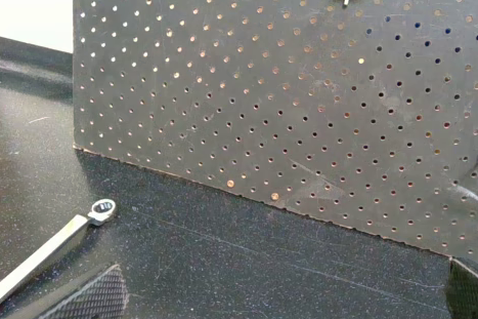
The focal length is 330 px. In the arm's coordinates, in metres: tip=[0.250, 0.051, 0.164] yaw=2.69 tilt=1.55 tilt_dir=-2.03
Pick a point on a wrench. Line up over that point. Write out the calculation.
Wrench: at (43, 253)
Where the gripper would land: below the picture
Error right in the picture ≈ -0.170 m
Error up in the picture ≈ 0.112 m
Picture right, in the arm's axes = (cos(yaw), sin(yaw)) = (cos(2.69), sin(2.69)) = (-0.900, 0.436)
Picture up, in the arm's axes = (-sin(yaw), cos(yaw)) = (-0.436, -0.900)
Move = error right * picture right + error up * picture up = -0.170 * (-0.900, 0.436) + 0.112 * (-0.436, -0.900) = (0.104, -0.175) m
Target = tip + move = (0.250, 0.051) + (0.104, -0.175) = (0.354, -0.124) m
Distance to move = sqrt(0.104^2 + (-0.175)^2) = 0.204 m
Already lined up (within 0.02 m)? 0.204 >= 0.02, so no
